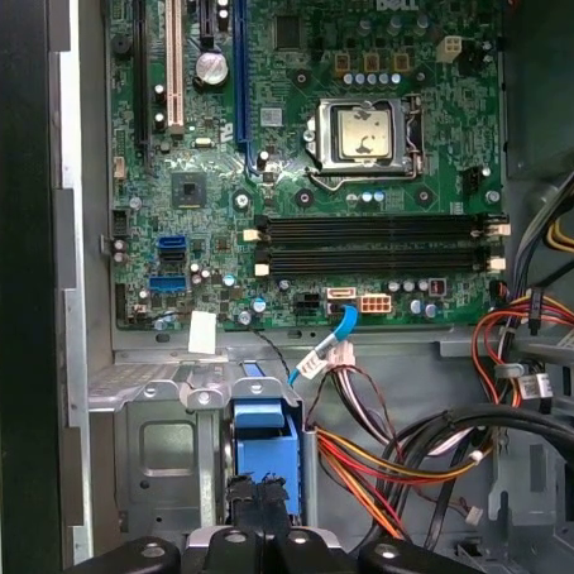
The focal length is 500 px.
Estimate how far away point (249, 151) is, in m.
0.312
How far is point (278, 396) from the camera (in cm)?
17.1
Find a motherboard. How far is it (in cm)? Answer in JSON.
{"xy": [305, 163], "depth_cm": 31.4}
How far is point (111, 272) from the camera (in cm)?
31.0
